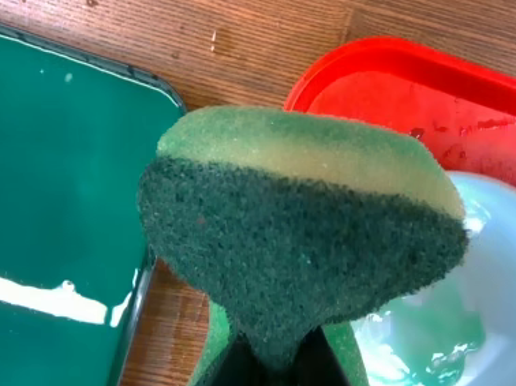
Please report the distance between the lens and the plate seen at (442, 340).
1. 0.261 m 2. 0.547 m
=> 1.
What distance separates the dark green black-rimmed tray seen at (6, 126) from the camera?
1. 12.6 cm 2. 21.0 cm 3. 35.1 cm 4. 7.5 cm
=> 2.
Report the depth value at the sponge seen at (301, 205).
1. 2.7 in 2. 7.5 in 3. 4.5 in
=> 1.
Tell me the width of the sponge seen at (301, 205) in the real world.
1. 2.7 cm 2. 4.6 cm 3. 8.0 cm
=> 2.
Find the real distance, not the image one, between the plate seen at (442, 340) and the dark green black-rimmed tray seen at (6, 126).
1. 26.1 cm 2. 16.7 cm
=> 1.
